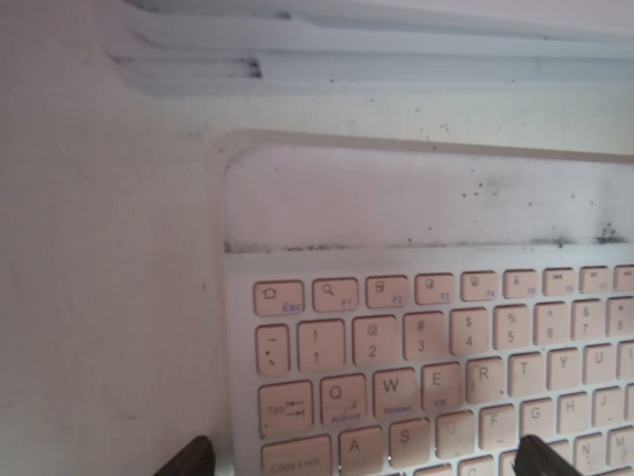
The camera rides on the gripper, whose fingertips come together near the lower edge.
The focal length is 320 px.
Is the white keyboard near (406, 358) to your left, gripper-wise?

No.

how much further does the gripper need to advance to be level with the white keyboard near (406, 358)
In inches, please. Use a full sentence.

Looking down the gripper's axis, the fingertips are behind the white keyboard near (406, 358) by 1 inch.

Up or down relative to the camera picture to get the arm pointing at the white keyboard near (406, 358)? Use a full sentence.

To be aimed dead at the white keyboard near (406, 358), I should move in my camera view up.

